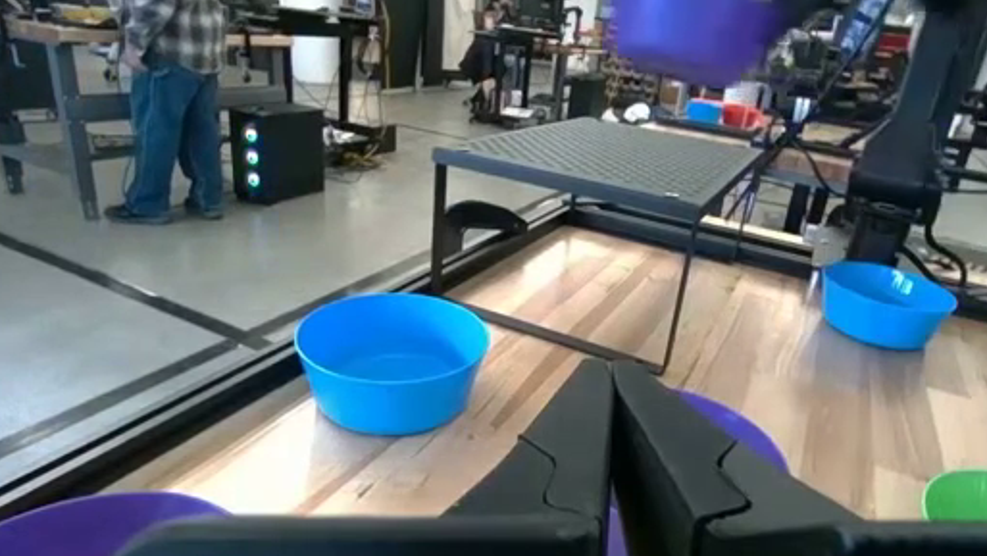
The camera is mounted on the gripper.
If this photo were printed mirror-reversed across a two-page spread, which page would the green bowl near (968, 495) be on, right or left?
left
If the camera turned toward the green bowl near (968, 495) and badly overshot, from which edge of the view would the green bowl near (968, 495) leave, right or left?
left
